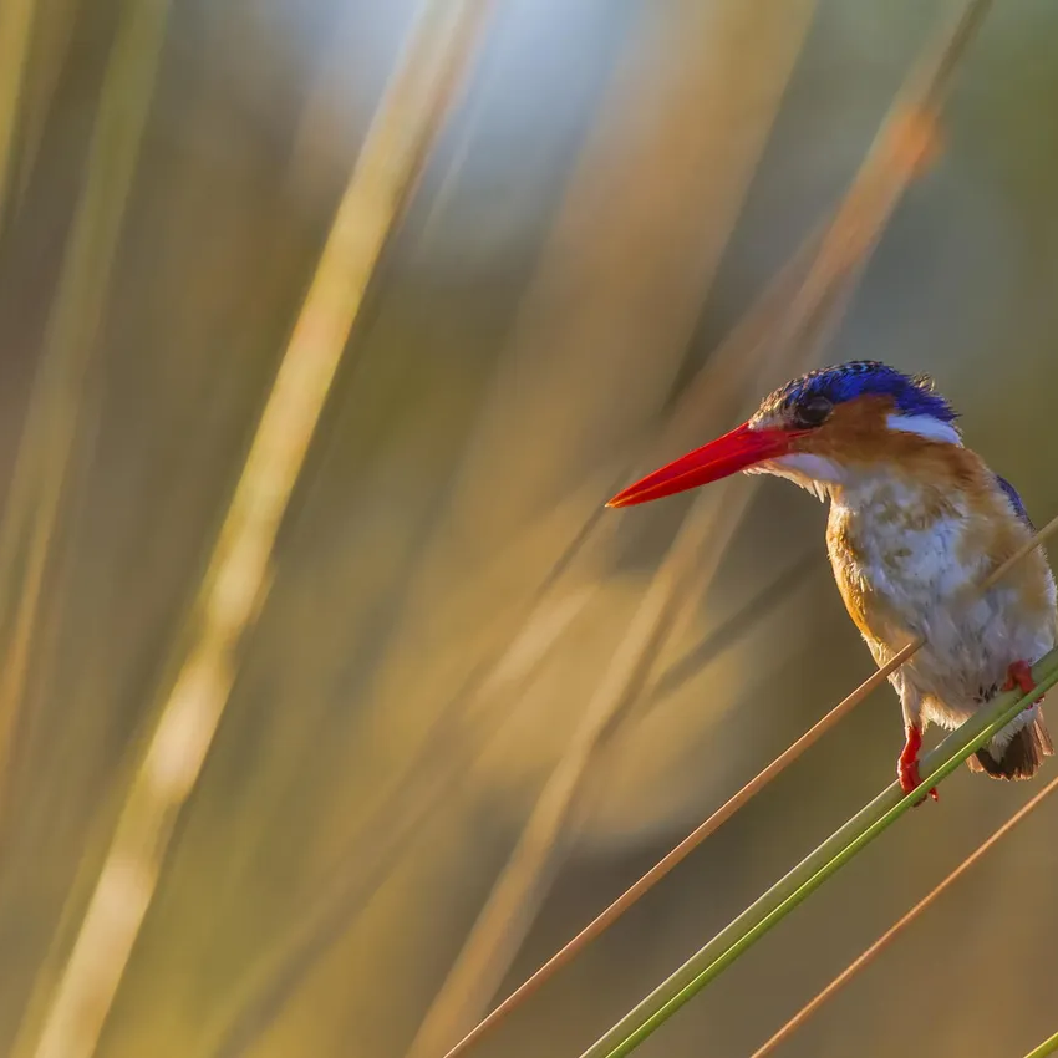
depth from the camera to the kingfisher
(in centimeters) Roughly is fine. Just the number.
30
